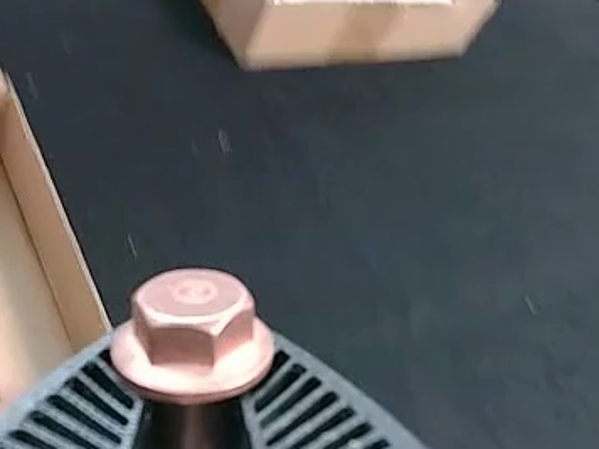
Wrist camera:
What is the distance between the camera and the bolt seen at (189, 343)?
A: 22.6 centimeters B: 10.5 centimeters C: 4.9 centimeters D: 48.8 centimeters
B: 10.5 centimeters
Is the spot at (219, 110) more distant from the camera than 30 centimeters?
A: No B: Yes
B: Yes
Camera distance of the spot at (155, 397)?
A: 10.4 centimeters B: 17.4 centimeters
A: 10.4 centimeters
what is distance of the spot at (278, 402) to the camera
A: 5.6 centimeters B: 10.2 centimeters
B: 10.2 centimeters
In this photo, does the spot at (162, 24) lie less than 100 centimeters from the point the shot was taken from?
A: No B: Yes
B: Yes
